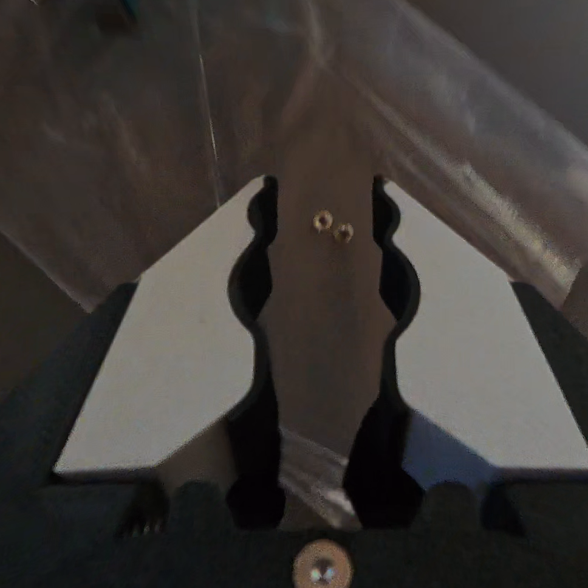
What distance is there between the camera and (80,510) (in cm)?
6.5

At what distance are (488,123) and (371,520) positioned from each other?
0.159 metres

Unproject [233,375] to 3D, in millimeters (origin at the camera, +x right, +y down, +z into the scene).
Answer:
(-9, 12, 79)

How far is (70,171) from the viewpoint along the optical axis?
19.0 cm

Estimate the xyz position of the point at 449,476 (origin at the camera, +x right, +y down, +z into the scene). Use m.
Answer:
(0.022, 0.024, 0.069)

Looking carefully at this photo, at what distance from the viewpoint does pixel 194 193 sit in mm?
189

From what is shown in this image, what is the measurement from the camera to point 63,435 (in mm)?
73

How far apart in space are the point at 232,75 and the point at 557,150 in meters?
0.139

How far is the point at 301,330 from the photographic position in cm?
18.4

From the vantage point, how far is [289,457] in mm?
181

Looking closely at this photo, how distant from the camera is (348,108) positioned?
19.2cm

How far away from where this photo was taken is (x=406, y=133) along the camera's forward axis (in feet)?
0.627

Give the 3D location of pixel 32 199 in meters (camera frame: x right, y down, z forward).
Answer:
(-0.097, -0.038, 0.190)

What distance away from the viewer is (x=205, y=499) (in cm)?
6.3
